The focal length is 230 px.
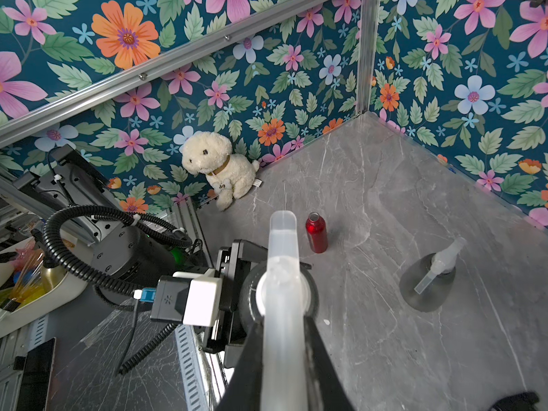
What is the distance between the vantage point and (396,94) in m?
0.72

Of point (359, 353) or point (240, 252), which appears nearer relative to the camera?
point (240, 252)

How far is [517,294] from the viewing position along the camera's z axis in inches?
18.05

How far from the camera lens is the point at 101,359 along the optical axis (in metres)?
0.57

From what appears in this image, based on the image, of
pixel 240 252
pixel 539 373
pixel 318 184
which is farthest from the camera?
pixel 318 184

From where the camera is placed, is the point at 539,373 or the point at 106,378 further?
the point at 106,378

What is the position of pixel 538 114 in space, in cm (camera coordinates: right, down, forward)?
(52.4, -16.9, 44.7)

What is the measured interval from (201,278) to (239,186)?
1.791ft

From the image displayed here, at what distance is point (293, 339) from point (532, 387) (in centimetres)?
58.0

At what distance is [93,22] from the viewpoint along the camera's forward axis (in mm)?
444

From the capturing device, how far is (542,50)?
15.84 inches

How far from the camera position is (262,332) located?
79 millimetres

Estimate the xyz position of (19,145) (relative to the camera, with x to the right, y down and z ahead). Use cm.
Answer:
(-57.2, -12.7, 52.3)

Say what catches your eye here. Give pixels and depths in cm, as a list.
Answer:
- fitted nozzle [443,262]: 33.3 cm

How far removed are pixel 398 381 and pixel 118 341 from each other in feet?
2.08

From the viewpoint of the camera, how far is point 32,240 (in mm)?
747

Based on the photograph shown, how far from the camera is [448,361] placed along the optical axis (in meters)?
0.43

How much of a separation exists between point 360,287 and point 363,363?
137 millimetres
